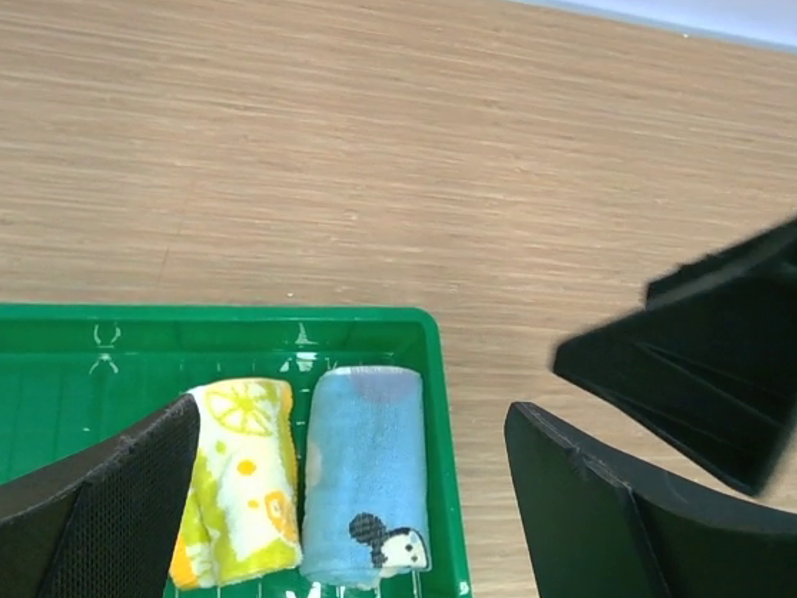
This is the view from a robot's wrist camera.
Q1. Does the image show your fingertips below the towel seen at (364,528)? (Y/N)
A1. N

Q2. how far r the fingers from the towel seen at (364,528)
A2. 22 cm

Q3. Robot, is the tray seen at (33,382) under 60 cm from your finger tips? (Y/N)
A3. Y

